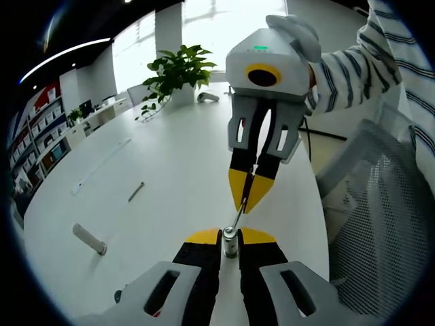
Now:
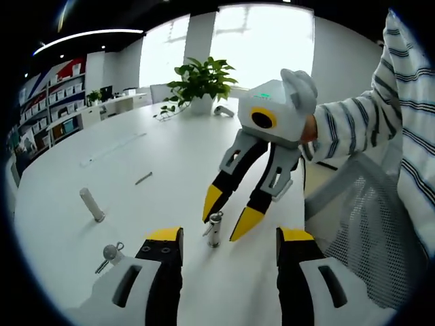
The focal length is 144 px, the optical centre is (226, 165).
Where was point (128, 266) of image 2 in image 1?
on the gripper
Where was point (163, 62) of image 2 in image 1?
[136, 64]
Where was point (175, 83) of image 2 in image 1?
[151, 79]
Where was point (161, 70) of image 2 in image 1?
[136, 71]
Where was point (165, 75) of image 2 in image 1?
[140, 76]
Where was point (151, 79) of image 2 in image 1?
[128, 82]
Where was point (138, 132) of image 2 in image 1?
[122, 139]
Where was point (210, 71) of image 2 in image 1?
[185, 60]
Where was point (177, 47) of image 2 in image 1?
[147, 46]
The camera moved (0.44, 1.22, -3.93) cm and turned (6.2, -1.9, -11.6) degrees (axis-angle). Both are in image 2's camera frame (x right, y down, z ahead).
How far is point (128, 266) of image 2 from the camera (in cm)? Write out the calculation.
Match in image 1: it moves with the camera, so can't triangulate
Estimated depth ≈ 4.6 cm
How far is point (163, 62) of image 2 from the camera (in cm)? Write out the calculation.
Match in image 1: (136, 64)
Lens distortion: too large to triangulate
Estimated depth ≈ 256.8 cm
